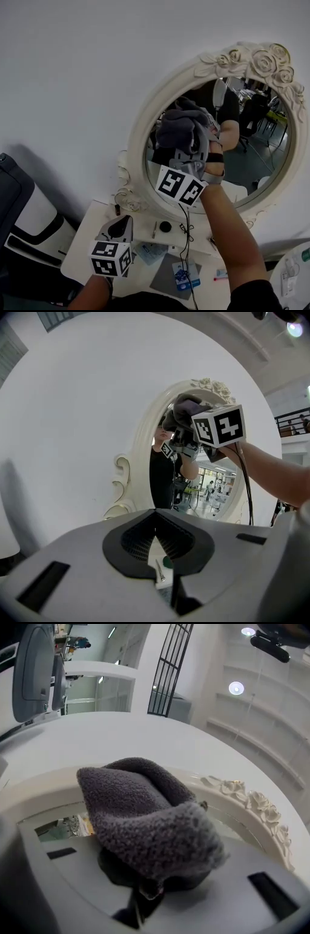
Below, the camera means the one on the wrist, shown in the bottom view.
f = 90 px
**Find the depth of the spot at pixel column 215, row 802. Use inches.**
5.8 inches

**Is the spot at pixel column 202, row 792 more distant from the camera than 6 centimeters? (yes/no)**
yes

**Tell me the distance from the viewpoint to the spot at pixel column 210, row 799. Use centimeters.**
14.6 centimeters

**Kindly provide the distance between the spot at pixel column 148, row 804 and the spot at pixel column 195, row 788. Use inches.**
4.0 inches

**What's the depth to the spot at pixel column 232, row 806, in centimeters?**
13.5 centimeters

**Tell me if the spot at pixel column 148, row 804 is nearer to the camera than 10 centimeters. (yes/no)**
yes

